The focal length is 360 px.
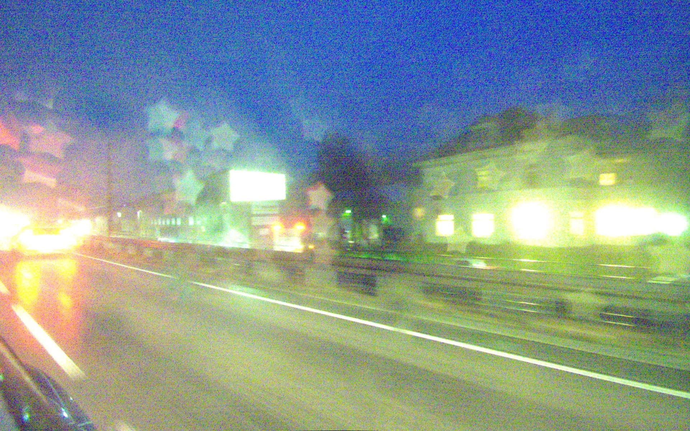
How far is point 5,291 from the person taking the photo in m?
8.06

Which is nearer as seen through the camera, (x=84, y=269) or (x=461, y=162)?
(x=84, y=269)

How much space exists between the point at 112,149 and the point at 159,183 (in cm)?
544

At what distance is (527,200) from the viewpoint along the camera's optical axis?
29711 mm

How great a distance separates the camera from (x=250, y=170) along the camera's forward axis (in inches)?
2474

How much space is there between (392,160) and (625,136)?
3184 centimetres

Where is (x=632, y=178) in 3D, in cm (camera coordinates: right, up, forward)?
(2362, 281, 2890)

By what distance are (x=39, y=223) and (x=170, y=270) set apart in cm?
650

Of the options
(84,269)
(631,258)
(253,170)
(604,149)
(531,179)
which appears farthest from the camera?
(253,170)

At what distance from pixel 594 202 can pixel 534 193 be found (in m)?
6.11

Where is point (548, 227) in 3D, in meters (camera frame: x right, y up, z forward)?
(16.69, -1.03, 28.58)

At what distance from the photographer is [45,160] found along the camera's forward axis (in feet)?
11.5

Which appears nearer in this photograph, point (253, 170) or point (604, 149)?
point (604, 149)

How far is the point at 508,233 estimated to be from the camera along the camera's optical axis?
1227 inches

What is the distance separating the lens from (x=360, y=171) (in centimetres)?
4767

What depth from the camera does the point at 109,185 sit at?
118 ft

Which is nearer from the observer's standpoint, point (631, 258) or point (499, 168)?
point (631, 258)

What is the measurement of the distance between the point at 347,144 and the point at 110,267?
127 feet

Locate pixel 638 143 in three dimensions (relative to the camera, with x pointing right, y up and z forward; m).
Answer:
(20.64, 4.74, 24.78)

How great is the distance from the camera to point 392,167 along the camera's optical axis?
2141 inches

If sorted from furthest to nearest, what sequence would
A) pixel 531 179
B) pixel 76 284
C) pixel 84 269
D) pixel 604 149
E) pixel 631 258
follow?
pixel 531 179, pixel 604 149, pixel 631 258, pixel 84 269, pixel 76 284

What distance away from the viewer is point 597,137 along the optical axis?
3020cm

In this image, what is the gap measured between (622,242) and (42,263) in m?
38.0
